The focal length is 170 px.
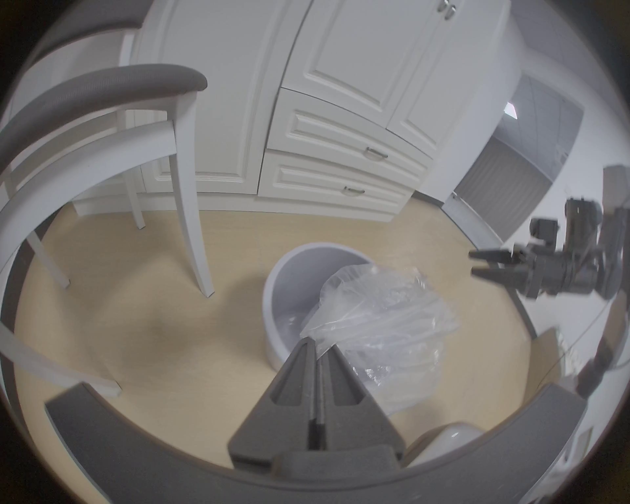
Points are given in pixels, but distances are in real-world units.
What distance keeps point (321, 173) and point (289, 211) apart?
21.2 centimetres

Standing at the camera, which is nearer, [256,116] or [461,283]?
[256,116]

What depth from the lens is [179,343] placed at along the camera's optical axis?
0.29 meters

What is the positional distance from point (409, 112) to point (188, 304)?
944 mm

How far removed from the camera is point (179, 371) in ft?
0.81

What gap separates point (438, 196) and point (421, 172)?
1.56 m

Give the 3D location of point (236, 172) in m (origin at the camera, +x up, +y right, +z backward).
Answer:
(0.262, -0.258, -0.497)

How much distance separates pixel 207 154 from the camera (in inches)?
16.32

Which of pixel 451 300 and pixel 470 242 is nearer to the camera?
pixel 451 300

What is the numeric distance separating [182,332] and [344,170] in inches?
28.35

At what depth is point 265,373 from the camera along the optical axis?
319 mm

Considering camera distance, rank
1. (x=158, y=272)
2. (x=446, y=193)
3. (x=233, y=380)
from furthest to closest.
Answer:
(x=446, y=193), (x=158, y=272), (x=233, y=380)

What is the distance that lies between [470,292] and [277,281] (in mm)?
1275

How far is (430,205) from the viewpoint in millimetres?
1801

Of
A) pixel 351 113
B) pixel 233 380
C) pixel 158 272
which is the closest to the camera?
pixel 233 380

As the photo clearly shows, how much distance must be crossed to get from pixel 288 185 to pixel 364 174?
0.32m

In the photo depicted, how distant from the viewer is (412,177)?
725 mm

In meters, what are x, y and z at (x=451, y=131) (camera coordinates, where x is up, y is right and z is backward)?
(0.585, 0.660, -0.566)

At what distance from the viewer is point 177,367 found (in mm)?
252

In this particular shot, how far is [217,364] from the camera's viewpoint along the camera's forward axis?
29.3 centimetres

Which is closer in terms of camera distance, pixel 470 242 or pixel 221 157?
pixel 221 157

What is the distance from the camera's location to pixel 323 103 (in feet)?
1.31

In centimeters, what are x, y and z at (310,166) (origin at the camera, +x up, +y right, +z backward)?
(30.7, -1.4, -56.5)
